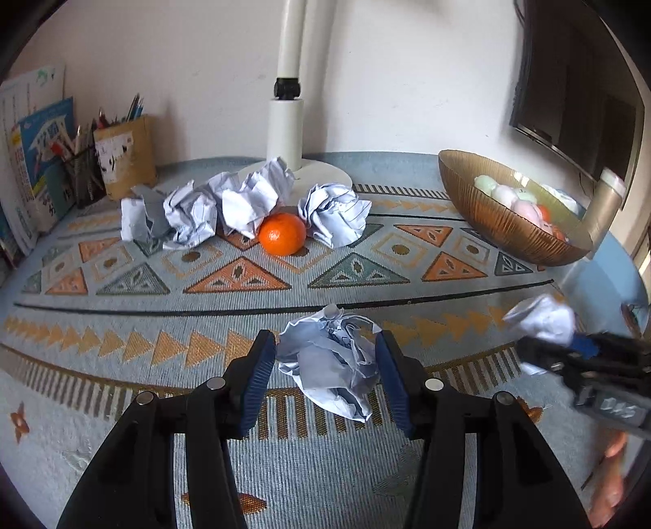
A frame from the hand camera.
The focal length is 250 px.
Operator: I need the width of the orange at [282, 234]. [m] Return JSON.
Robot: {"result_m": 0.041}
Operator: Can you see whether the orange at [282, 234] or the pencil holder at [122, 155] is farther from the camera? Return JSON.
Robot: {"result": "pencil holder"}
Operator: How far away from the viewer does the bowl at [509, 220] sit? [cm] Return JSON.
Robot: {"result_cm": 19.5}
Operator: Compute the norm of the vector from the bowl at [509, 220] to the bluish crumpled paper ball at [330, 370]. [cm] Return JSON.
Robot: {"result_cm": 22.5}
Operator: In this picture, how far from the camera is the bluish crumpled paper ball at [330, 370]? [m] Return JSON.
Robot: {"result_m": 0.108}
